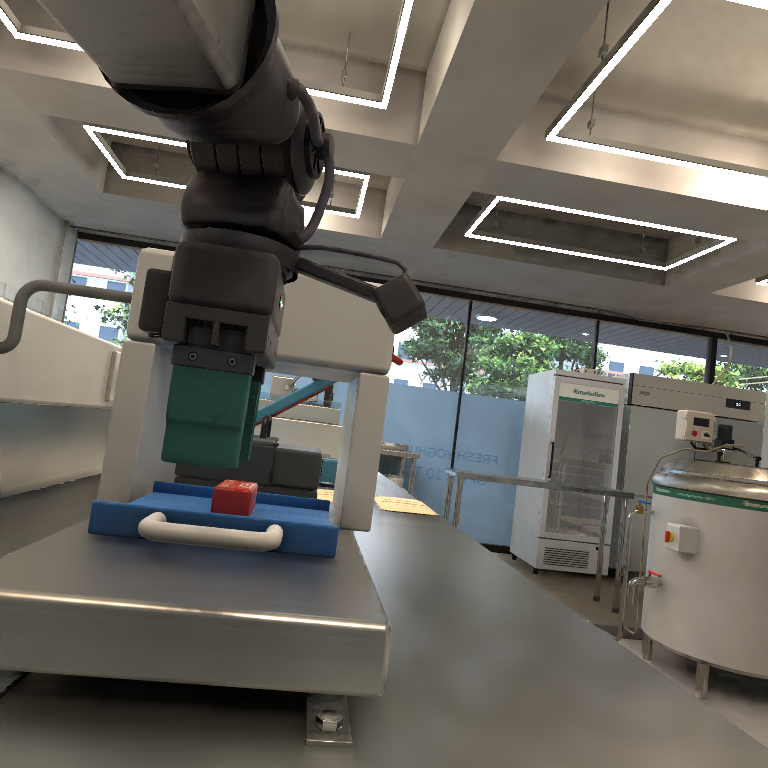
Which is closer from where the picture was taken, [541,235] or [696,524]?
[696,524]

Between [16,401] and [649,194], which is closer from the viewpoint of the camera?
[16,401]

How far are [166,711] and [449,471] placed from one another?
3.79m

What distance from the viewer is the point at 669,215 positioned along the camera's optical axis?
337.2 cm

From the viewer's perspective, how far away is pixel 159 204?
4288mm

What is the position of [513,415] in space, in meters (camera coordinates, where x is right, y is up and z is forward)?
(1.255, -0.305, 5.731)

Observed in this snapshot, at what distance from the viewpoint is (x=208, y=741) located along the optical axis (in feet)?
0.86

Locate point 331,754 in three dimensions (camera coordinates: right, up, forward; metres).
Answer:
(-0.024, -0.166, 0.265)

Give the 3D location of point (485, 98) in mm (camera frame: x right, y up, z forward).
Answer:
(422, 1188, 2460)

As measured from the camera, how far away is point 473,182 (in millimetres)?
3268

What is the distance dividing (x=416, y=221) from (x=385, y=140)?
3.535 feet

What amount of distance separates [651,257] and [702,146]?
164.5cm

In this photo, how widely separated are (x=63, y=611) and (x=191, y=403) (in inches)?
4.48

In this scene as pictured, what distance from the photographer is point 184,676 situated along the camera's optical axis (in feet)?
0.94

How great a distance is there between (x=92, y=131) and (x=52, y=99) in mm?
452

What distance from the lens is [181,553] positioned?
1.279 ft

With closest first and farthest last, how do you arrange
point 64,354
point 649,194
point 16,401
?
point 16,401, point 64,354, point 649,194

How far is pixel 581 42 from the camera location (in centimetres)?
260.3

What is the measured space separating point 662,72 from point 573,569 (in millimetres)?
3617

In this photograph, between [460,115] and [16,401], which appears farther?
[460,115]

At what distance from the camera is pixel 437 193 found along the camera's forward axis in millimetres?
3475

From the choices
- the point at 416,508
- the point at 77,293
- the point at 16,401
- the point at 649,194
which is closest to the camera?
the point at 77,293

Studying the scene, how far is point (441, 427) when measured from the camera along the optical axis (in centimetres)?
563.3
